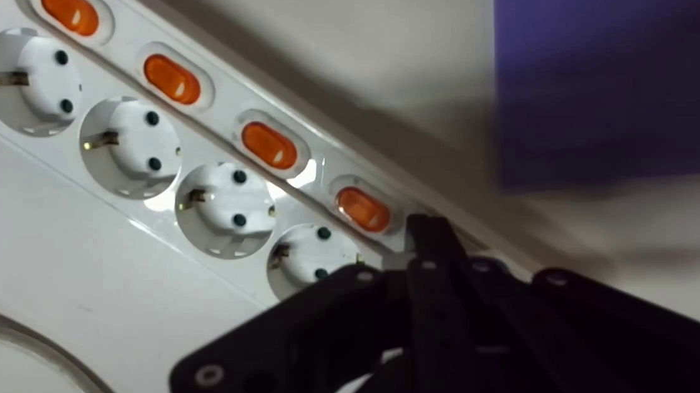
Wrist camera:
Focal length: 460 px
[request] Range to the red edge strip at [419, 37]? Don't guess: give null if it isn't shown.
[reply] null
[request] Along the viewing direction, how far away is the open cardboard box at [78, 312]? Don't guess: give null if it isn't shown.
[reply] null
[request] Where in the image do you see the power strip, and how far from the camera (in centimeters)? Don't guess: give null if it isn't shown.
[reply] [199, 146], 17.0 centimeters
[request] Give me the range from the camera to pixel [367, 32].
[reply] About 18.9 centimeters
